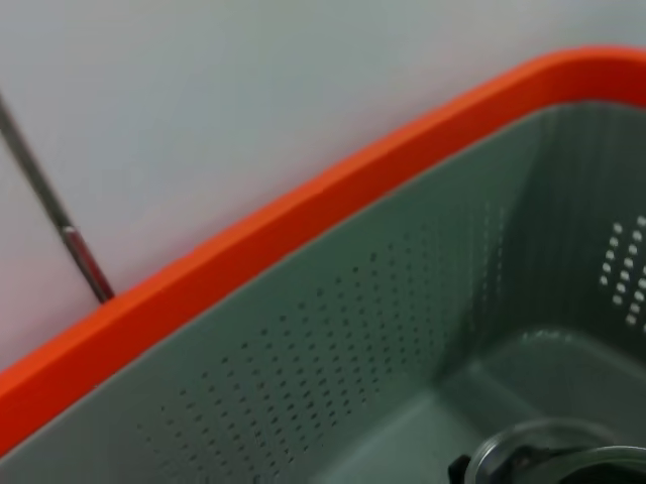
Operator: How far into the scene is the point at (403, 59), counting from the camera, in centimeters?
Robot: around 25.6 centimeters
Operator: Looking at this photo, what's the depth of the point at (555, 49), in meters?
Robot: around 0.318 meters
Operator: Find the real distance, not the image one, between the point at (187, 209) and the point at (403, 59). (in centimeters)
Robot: around 10.8 centimeters
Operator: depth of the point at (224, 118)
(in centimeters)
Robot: around 21.8 centimeters
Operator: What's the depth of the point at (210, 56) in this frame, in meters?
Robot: around 0.201 meters
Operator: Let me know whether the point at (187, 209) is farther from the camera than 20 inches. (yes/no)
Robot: no
